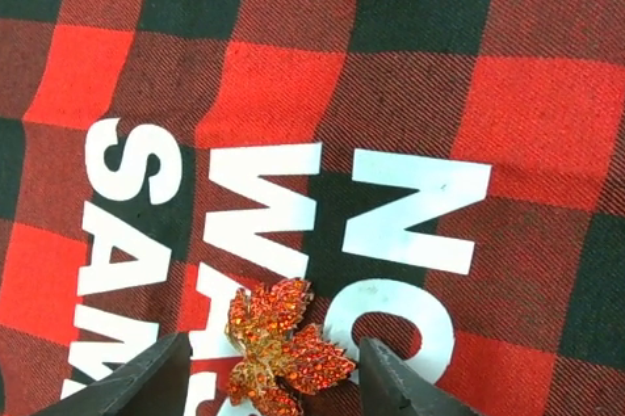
On which side of the bunched-up red-and-black checked flannel shirt seen at (545, 68) do the gripper's jaws appear in the photo, left or right?
Left.
The brooch stays where it is. Does the bunched-up red-and-black checked flannel shirt seen at (545, 68) need to move up or down in the image to get there?
Down.
To get to the brooch, must the bunched-up red-and-black checked flannel shirt seen at (545, 68) move right or left in the picture?
Left.
